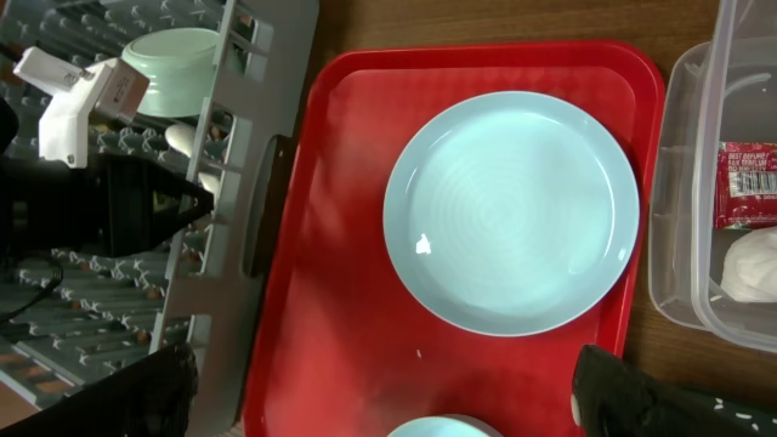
Question: Would the light-blue plate at <511, 204> make it through a 0.09 m-wide passage?
[A] Yes
[B] No
Answer: [B] No

Question: Please tell me the depth of the light-blue plate at <511, 204> as seen from the camera.
[A] 0.667 m
[B] 0.307 m
Answer: [B] 0.307 m

Question: Estimate how far from the lens the white tissue at <748, 284> is.
[A] 0.113 m
[B] 0.217 m
Answer: [B] 0.217 m

